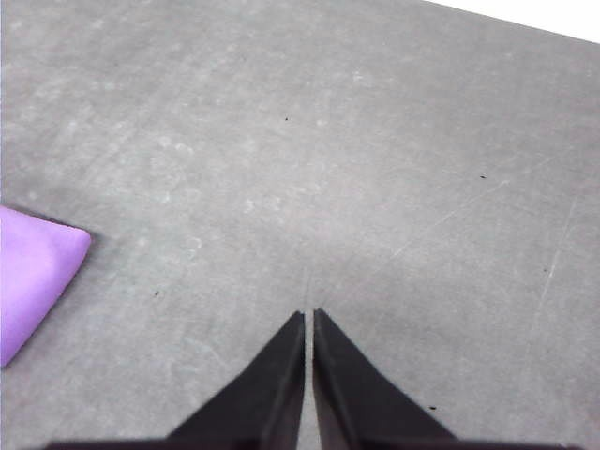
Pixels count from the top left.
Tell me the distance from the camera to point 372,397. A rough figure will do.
Approximately 8cm.
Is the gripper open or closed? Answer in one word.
Closed
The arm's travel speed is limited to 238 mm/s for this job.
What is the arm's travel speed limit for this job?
238 mm/s
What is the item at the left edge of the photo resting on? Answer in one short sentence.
The purple item is resting on the grey surface.
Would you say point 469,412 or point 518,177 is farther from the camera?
Point 518,177.
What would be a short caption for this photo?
Black gripper over a scuffed grey surface
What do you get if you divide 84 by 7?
84 divided by 7 is 12.
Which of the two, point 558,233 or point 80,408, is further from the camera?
Point 558,233.
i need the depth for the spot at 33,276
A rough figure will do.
Approximately 37cm.
